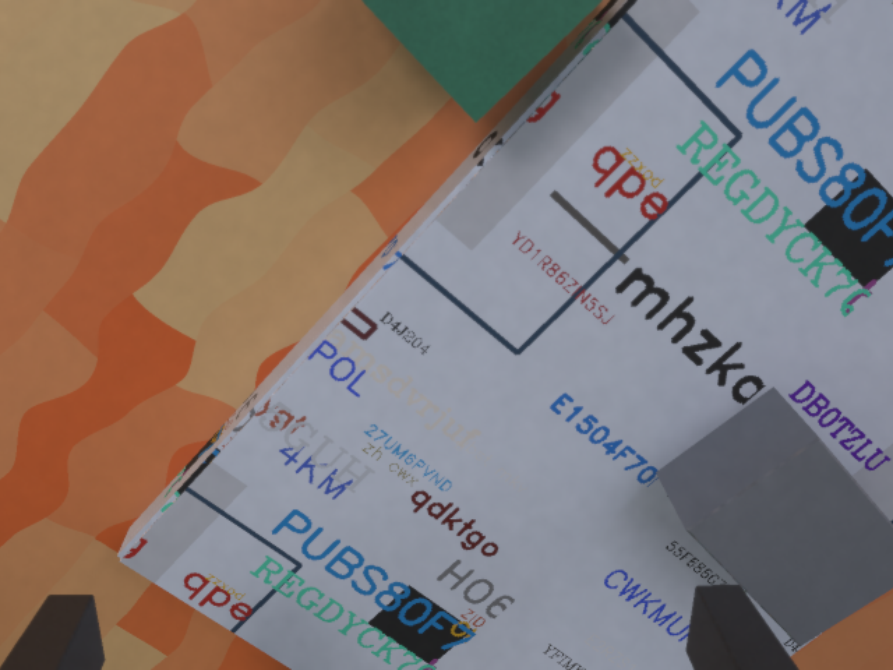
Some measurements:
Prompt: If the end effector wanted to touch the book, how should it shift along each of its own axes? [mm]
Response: right: 43, up: 25, forward: 47

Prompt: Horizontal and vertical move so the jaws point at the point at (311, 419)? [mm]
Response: left: 16, up: 9

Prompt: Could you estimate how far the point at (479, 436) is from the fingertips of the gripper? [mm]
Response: 51

